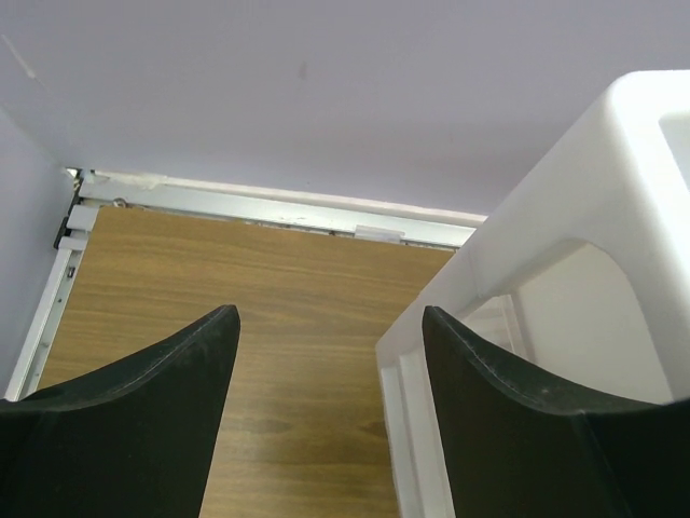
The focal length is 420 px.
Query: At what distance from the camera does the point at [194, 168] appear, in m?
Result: 0.351 m.
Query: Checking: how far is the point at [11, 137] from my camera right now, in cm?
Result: 30.7 cm.
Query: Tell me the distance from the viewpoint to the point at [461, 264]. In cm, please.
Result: 16.1 cm.
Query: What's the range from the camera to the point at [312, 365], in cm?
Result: 31.1 cm.
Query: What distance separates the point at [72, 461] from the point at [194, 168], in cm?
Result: 32.0 cm.
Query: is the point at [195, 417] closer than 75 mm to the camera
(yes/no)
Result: No.
